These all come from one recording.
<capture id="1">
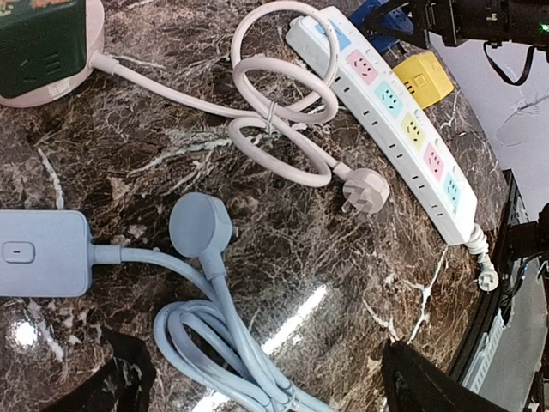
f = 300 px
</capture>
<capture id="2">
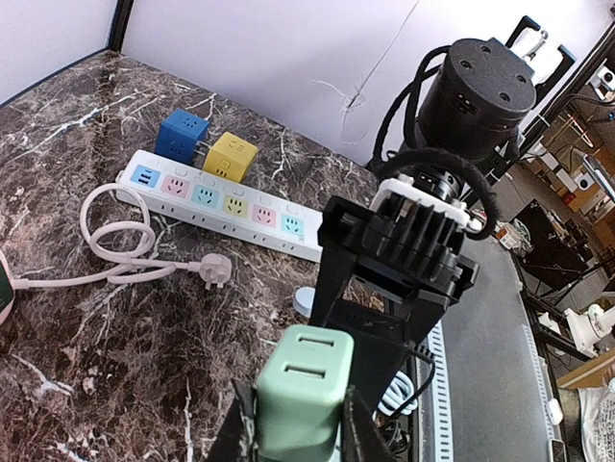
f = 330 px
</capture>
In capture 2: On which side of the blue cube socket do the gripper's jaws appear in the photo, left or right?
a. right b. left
a
